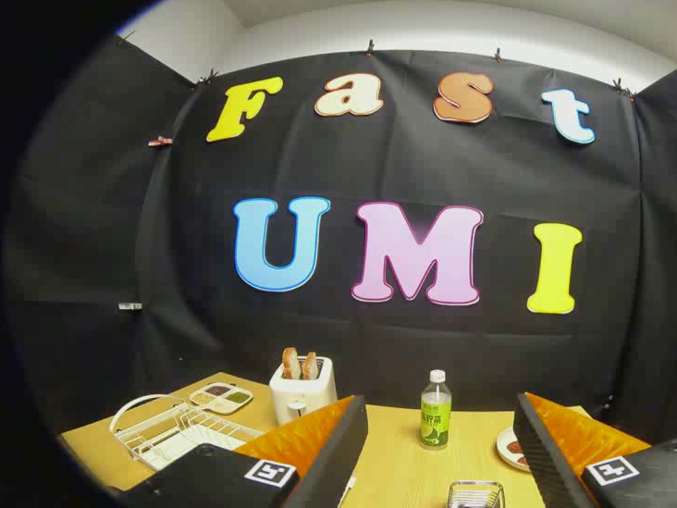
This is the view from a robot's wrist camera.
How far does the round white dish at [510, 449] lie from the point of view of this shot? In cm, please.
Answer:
39.8cm
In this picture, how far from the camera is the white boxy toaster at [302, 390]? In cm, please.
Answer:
52.0cm
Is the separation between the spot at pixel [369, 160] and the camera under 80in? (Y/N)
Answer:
Y
